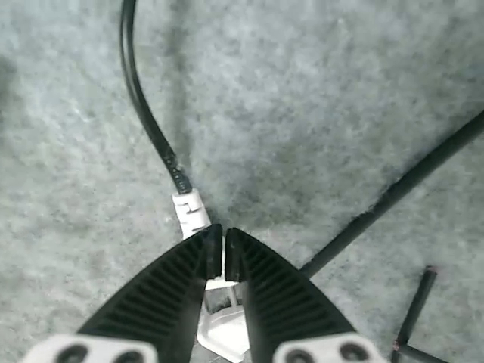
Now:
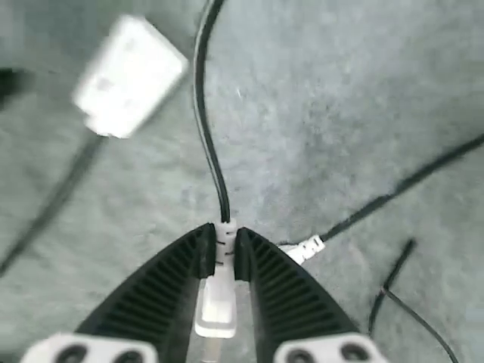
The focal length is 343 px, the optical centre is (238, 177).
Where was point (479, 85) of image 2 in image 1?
out of view
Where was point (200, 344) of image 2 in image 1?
out of view
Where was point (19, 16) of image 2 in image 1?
out of view
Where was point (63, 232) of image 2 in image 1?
out of view
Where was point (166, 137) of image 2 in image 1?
[23, 197]
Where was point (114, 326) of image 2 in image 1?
on the gripper
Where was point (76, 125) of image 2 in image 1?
out of view
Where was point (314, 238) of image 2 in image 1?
hidden
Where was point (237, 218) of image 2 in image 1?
hidden
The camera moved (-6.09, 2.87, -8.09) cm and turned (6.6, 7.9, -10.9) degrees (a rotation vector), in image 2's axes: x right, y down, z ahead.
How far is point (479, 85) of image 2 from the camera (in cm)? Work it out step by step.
Same point in image 1: out of view, so can't triangulate
Estimated depth ≈ 19.5 cm
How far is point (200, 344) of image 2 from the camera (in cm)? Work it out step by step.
Same point in image 1: out of view, so can't triangulate
Estimated depth ≈ 25.7 cm
